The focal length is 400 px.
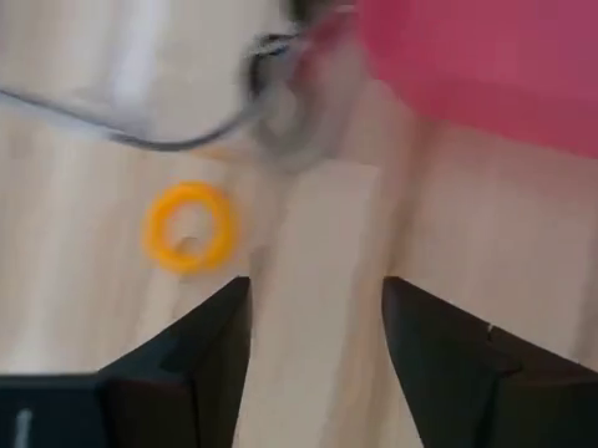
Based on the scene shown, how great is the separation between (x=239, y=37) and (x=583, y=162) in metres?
0.17

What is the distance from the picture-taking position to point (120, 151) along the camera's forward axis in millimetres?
232

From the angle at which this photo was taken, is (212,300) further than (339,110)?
No

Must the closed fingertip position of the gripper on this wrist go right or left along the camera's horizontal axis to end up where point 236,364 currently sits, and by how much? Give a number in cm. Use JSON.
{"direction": "left", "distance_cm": 1.9}

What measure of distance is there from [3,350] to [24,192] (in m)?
0.10

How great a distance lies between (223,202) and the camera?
0.690 feet

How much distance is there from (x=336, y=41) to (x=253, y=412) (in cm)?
19.1

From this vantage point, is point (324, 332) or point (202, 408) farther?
point (324, 332)

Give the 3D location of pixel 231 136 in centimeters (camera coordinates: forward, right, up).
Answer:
(21.3, -3.6, 4.7)

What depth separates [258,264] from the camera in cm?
20.5

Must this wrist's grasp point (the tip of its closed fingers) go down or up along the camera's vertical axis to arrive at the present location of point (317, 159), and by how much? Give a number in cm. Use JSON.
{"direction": "up", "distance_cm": 5.2}

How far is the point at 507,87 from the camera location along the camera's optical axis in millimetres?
181

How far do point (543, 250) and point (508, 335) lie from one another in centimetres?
12.0

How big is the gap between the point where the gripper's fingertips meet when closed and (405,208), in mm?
94

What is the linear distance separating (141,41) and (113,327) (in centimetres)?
16.8

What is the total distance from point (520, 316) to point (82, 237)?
0.768ft

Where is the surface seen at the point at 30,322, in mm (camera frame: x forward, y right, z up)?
(242, -168, -62)

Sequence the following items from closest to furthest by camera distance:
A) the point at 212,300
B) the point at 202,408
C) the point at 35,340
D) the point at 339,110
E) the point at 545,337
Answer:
the point at 202,408, the point at 212,300, the point at 545,337, the point at 339,110, the point at 35,340

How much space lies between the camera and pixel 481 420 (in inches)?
2.53

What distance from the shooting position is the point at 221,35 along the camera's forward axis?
0.718 ft

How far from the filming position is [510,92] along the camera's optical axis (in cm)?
18.1

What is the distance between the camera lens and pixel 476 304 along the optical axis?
17.9cm

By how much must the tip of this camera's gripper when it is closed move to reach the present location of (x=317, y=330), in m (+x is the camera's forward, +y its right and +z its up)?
(0.086, 0.003, -0.032)

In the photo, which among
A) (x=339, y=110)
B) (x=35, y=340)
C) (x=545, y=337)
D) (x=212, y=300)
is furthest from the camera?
(x=35, y=340)

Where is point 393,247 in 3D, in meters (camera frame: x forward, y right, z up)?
(0.189, 0.043, -0.011)

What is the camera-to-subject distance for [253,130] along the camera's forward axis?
0.21 metres

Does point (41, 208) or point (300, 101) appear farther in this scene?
point (41, 208)
